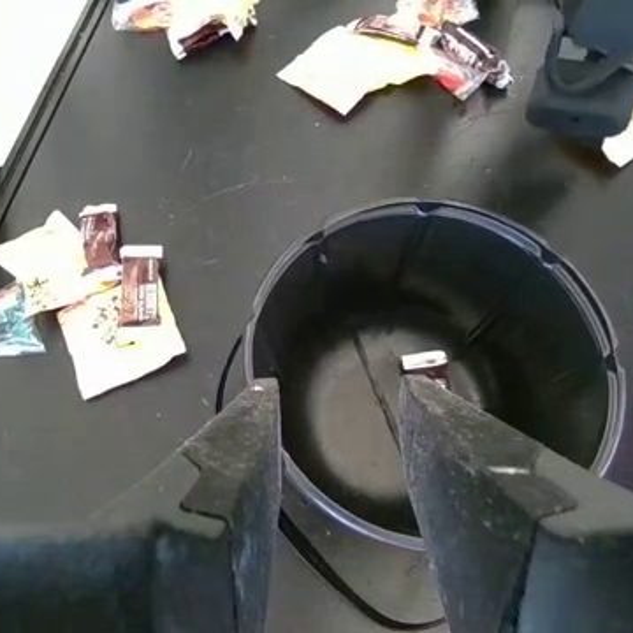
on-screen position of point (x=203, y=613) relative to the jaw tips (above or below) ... below
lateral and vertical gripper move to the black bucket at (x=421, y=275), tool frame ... right: 0.08 m, down: 0.05 m
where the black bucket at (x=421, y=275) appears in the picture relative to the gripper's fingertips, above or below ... above
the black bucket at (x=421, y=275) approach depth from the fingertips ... 0.26 m
